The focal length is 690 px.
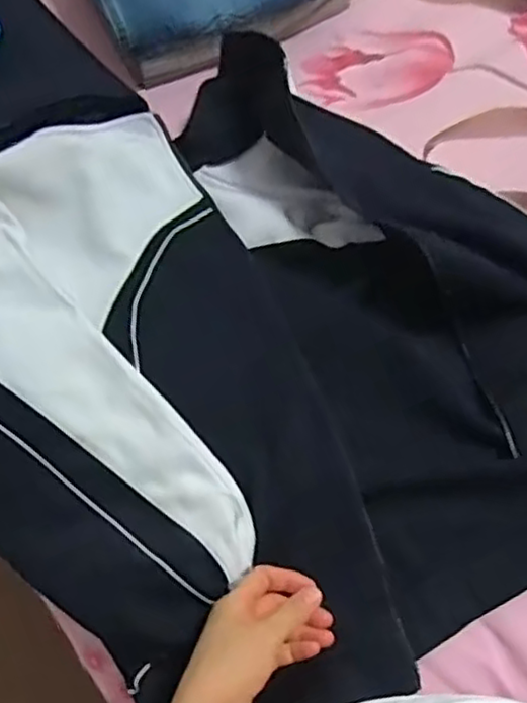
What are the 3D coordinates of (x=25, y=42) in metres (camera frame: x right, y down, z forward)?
(-0.254, -0.324, 0.833)

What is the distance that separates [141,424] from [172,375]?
0.056 metres

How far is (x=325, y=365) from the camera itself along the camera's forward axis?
24.05 inches

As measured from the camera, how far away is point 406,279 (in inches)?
25.21

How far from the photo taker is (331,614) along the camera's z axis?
51.6 centimetres

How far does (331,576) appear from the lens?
538mm

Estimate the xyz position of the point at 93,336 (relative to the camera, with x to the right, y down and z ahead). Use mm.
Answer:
(-156, -8, 663)

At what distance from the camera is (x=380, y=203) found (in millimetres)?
655

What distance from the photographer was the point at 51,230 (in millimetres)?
708

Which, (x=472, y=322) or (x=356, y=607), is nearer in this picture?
(x=356, y=607)

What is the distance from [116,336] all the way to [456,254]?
0.326 meters

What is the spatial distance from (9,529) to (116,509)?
0.297 feet

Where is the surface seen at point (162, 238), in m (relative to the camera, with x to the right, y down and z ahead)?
(-0.098, -0.106, 0.722)

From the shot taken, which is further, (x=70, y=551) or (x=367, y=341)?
(x=367, y=341)

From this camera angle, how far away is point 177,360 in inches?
25.26

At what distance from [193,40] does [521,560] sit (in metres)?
0.656

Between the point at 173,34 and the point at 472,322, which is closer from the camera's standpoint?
the point at 472,322

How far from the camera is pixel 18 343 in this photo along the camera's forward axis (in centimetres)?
65.4

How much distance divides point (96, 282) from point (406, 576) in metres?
0.400

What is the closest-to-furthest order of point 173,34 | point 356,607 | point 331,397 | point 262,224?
1. point 356,607
2. point 331,397
3. point 262,224
4. point 173,34

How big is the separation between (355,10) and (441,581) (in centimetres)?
70.5

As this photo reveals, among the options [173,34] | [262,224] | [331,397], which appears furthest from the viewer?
[173,34]

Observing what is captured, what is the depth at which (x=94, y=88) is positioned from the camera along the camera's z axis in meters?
0.805
